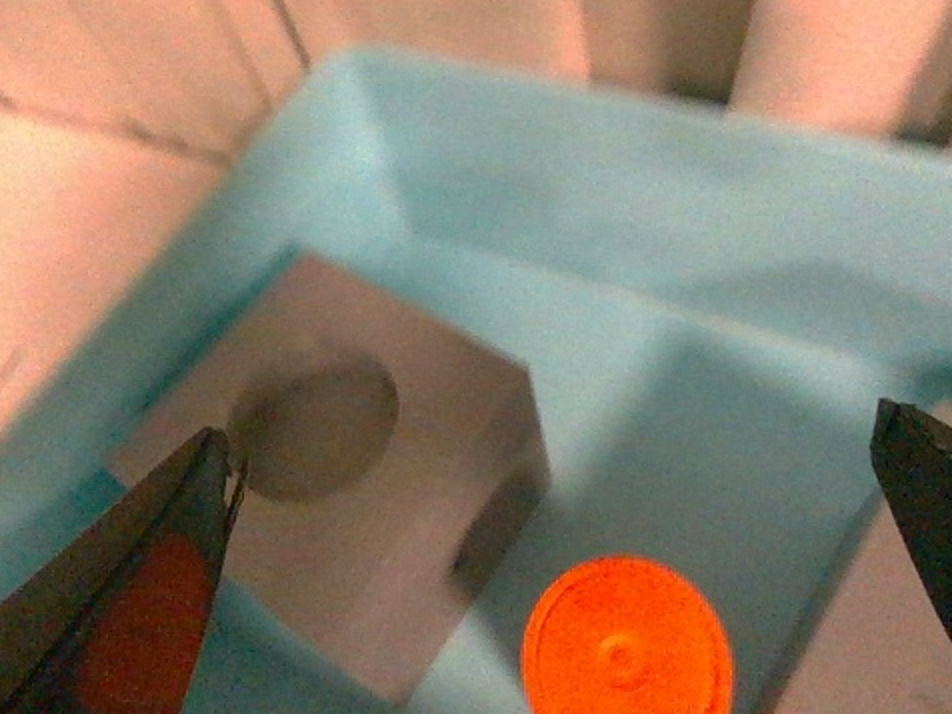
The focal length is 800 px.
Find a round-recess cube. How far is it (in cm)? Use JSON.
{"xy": [331, 467], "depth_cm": 21.3}
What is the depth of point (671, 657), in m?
0.171
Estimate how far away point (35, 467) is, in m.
0.219
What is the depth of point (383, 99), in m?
0.301
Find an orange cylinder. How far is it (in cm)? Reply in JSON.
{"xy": [631, 649], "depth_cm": 17.3}
